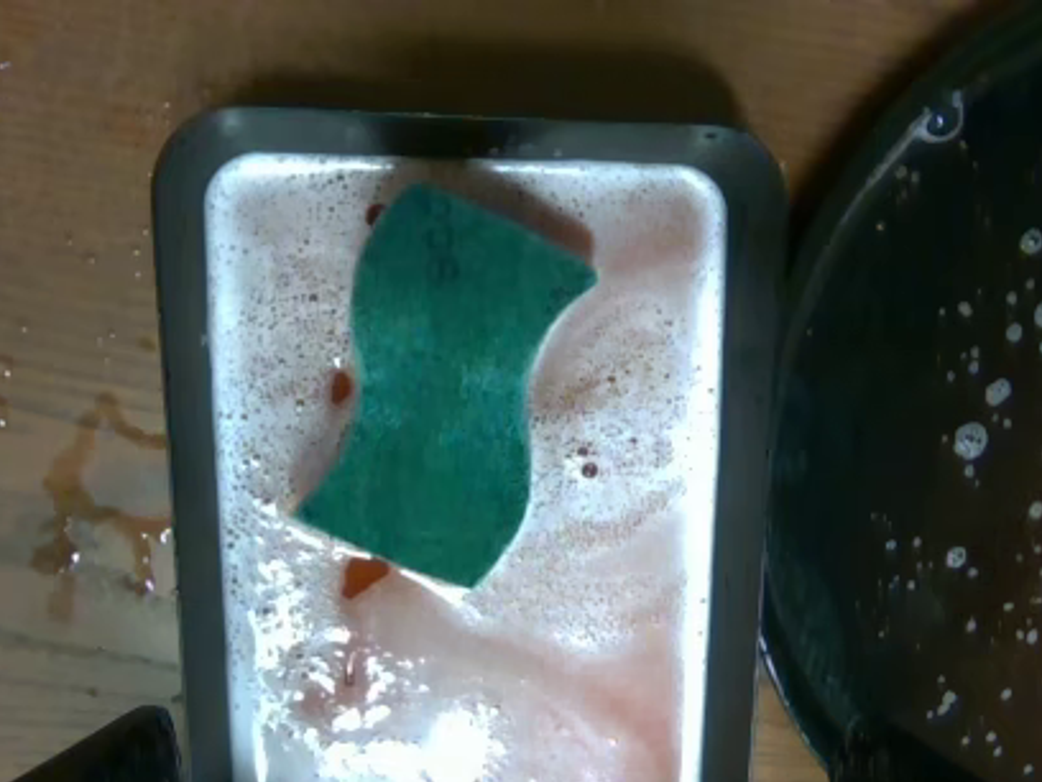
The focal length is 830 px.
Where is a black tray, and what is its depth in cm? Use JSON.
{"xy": [752, 512], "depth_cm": 29.7}
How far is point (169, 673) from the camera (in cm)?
29.5
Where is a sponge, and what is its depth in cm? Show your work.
Pixel: (440, 384)
Opposite edges: (388, 558), (494, 213)
Size in the image = sqrt((494 - 388)^2 + (558 - 213)^2) = 361 px
True size ≈ 11.6 cm
Depth = focal length * true size / size in the image = 830 * 11.6 / 361 = 26.7 cm
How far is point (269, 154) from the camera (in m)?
0.26
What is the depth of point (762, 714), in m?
0.33
